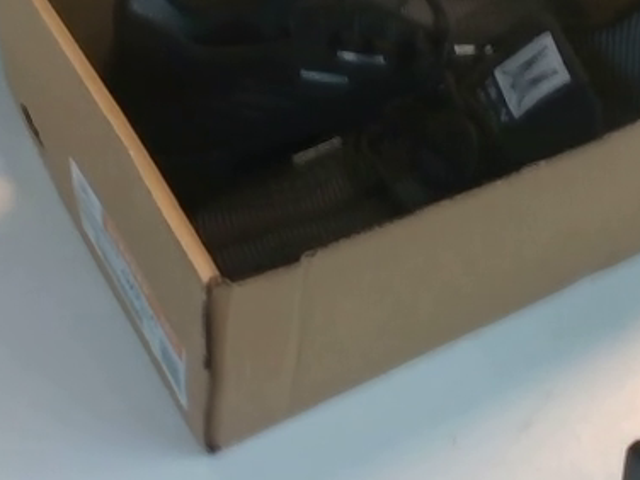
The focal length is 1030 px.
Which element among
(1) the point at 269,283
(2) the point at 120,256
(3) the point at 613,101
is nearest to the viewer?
(1) the point at 269,283

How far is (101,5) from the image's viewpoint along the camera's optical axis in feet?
1.600

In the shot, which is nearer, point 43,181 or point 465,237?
point 465,237

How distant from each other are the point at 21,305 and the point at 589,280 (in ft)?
0.882

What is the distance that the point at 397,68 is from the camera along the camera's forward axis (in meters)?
0.485

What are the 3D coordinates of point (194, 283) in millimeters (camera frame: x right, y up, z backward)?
(-42, -15, -346)

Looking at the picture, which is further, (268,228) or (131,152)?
(268,228)

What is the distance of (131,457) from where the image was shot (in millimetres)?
425

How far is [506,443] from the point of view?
447 millimetres

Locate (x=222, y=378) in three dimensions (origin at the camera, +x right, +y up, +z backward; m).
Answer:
(-0.036, -0.050, -0.372)

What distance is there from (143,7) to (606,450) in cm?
27.6

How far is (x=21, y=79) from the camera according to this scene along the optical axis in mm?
474

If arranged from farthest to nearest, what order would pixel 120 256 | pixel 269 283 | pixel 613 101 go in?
1. pixel 613 101
2. pixel 120 256
3. pixel 269 283

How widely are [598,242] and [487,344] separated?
7.0cm

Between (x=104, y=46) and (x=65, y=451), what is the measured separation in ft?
0.647

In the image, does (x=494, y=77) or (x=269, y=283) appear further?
(x=494, y=77)

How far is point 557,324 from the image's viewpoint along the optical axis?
487 millimetres

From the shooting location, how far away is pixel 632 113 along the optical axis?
508mm

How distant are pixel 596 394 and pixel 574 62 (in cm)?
14.9

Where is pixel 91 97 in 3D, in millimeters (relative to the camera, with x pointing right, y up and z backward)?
(-84, 52, -383)

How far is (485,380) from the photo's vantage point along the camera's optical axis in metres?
0.464

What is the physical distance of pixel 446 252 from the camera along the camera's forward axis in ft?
1.296

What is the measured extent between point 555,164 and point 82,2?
230 mm
